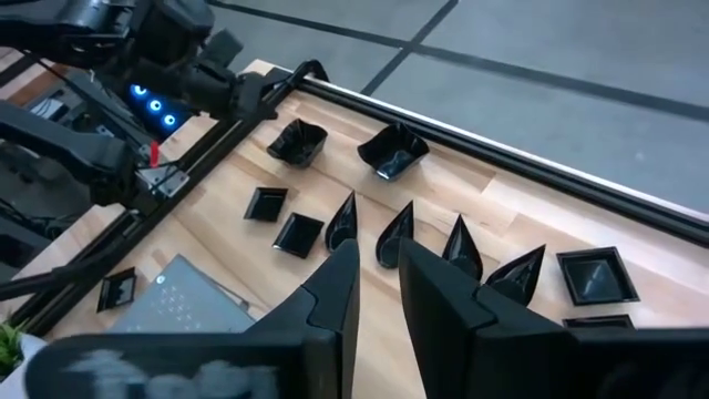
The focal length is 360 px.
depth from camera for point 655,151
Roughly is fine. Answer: about 135cm
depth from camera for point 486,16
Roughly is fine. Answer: about 211cm
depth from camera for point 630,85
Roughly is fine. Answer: about 154cm
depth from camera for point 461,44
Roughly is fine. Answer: about 203cm
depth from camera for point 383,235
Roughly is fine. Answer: about 49cm
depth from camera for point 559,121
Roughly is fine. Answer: about 155cm
